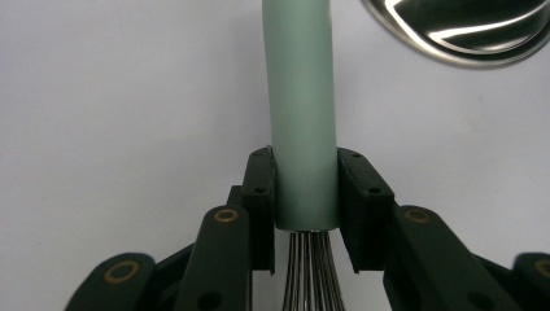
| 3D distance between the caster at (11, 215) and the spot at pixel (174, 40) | not in this picture |
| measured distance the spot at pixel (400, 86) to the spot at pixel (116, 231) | 16 centimetres |
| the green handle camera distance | 8 centimetres |
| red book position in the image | no red book in this image |
